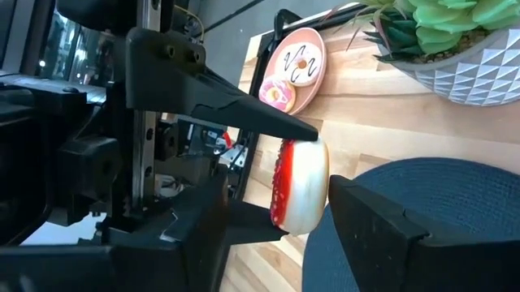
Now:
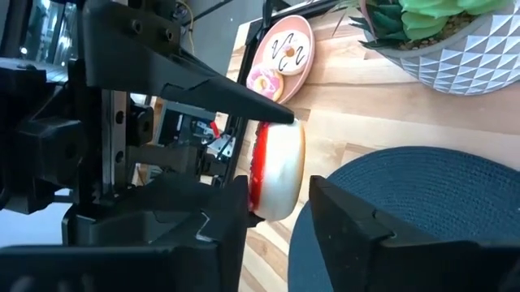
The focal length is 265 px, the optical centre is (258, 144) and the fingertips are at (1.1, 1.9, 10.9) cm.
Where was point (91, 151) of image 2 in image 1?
[124, 167]
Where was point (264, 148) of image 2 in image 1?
[290, 164]
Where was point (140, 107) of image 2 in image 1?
[166, 123]
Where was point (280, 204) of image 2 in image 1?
[306, 219]
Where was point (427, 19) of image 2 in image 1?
[442, 34]
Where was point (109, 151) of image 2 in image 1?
[139, 166]
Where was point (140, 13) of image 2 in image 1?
[171, 38]
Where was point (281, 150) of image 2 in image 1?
[306, 167]
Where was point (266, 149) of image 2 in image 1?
[292, 166]
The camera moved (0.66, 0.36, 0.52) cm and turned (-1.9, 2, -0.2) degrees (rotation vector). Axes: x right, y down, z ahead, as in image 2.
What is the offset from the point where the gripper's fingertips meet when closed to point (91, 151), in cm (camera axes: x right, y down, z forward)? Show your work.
Match in image 1: (124, 167)
Lens distortion: small
Corrected for the turn = (124, 167) rotated by (1.9, -2, 0.2) degrees = (112, 158)
Disparity in x = 112 - 91 = 21 px
Pixels from centre = 112 - 258 = -146 px
Depth = (focal length · move right - pixels from centre · move ahead) / disparity = (265 · 0.66 - (-146) · 0.52) / 21 = (174.9 - (-75.92)) / 21 = 250.82 / 21 = 11.9 cm
Right of the camera = (x - centre x) · depth / focal length = (91 - 258) · 11.9 / 265 = -7.5 cm
Down from the camera = (y - centre y) · depth / focal length = (151 - 144) · 11.9 / 265 = 0.3 cm
Offset = (right, down, depth) - fingertips = (-7.5, 0.3, 11.9) - (1.1, 1.9, 10.9) = (-8.6, -1.6, 1.0) cm
Would closing now pinch that exact spot? no
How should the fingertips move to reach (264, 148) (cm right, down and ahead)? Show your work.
Match in image 1: (290, 164)
Lens distortion: small
Corrected for the turn = (290, 164) rotated by (1.9, -2, 0.2) degrees = (281, 155)
Disparity in x = 281 - 264 = 17 px
Pixels from centre = 281 - 258 = 23 px
Depth = (focal length · move right - pixels from centre · move ahead) / disparity = (265 · 0.66 - 23 · 0.52) / 17 = (174.9 - 11.96) / 17 = 162.94 / 17 = 9.6 cm
Right of the camera = (x - centre x) · depth / focal length = (264 - 258) · 9.6 / 265 = 0.2 cm
Down from the camera = (y - centre y) · depth / focal length = (148 - 144) · 9.6 / 265 = 0.1 cm
Offset = (right, down, depth) - fingertips = (0.2, 0.1, 9.6) - (1.1, 1.9, 10.9) = (-0.9, -1.8, -1.3) cm
Would closing now pinch that exact spot? no
